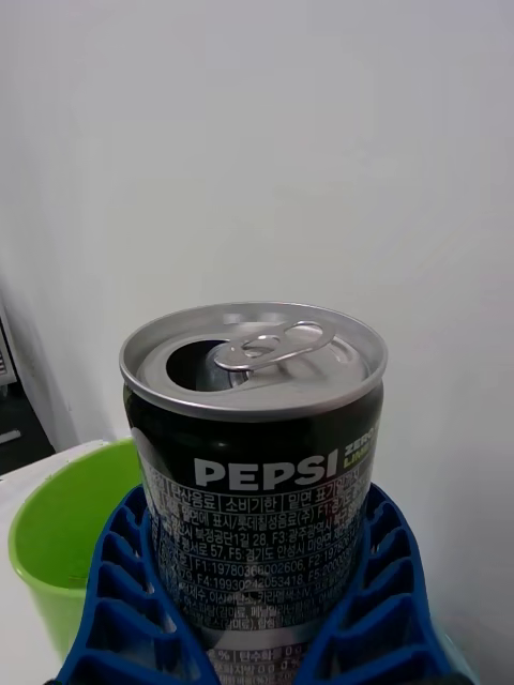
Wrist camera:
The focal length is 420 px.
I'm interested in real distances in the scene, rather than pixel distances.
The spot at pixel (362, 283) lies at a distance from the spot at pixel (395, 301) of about 2.0 cm.
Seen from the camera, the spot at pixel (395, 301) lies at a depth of 19.4 cm.
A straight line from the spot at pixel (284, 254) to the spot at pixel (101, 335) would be 46.7 cm long.
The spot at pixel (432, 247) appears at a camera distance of 17.2 cm.
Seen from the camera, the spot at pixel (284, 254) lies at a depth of 24.7 cm.
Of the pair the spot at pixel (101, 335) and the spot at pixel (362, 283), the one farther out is the spot at pixel (101, 335).
